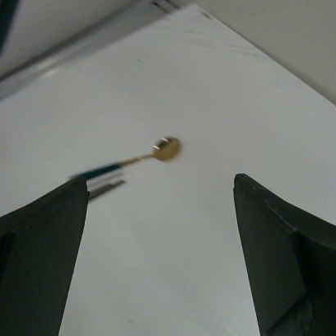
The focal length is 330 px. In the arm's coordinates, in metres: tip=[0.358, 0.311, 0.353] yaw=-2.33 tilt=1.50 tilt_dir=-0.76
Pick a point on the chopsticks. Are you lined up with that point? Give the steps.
Chopsticks: pixel (104, 185)
Spot straight below the gripper: (174, 306)
Offset right in the image ≈ -0.107 m
Offset up in the image ≈ 0.173 m
Image right, in the arm's axes = (cos(yaw), sin(yaw)) = (cos(-2.33), sin(-2.33)) = (-0.688, -0.725)
Image up, in the arm's axes = (-sin(yaw), cos(yaw)) = (0.725, -0.688)
Move = offset right * image right + offset up * image up = -0.107 * (-0.688, -0.725) + 0.173 * (0.725, -0.688) = (0.199, -0.041) m
New position = tip + move = (0.358, 0.311) + (0.199, -0.041) = (0.557, 0.270) m
Length of the move = sqrt(0.199^2 + (-0.041)^2) = 0.203 m
Lined up (within 0.02 m)? 0.203 >= 0.02, so no
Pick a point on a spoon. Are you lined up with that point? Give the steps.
Spoon: pixel (166, 148)
Spot straight below the gripper: (174, 306)
Offset right in the image ≈ -0.009 m
Offset up in the image ≈ 0.237 m
Image right, in the arm's axes = (cos(yaw), sin(yaw)) = (cos(-2.33), sin(-2.33)) = (-0.688, -0.725)
Image up, in the arm's axes = (-sin(yaw), cos(yaw)) = (0.725, -0.688)
Move = offset right * image right + offset up * image up = -0.009 * (-0.688, -0.725) + 0.237 * (0.725, -0.688) = (0.178, -0.157) m
New position = tip + move = (0.358, 0.311) + (0.178, -0.157) = (0.536, 0.154) m
Length of the move = sqrt(0.178^2 + (-0.157)^2) = 0.237 m
Lined up (within 0.02 m)? 0.237 >= 0.02, so no
